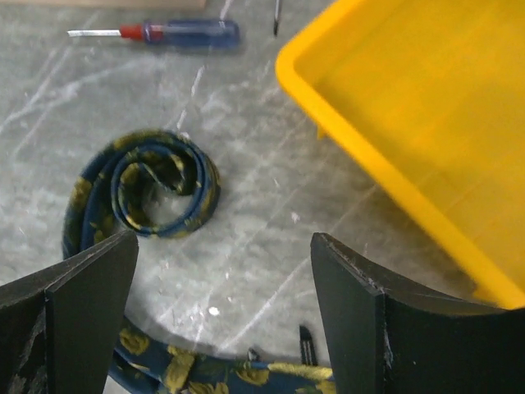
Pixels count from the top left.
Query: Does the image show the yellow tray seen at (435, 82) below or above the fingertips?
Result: Above.
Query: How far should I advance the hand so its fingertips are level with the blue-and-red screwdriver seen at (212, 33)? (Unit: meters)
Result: 0.205 meters.
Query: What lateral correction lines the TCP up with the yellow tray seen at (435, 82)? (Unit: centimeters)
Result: Right 15.4 centimeters.
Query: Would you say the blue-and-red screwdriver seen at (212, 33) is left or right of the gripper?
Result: Left.
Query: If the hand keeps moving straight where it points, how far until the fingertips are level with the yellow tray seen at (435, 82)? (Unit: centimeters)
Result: 15.5 centimeters.
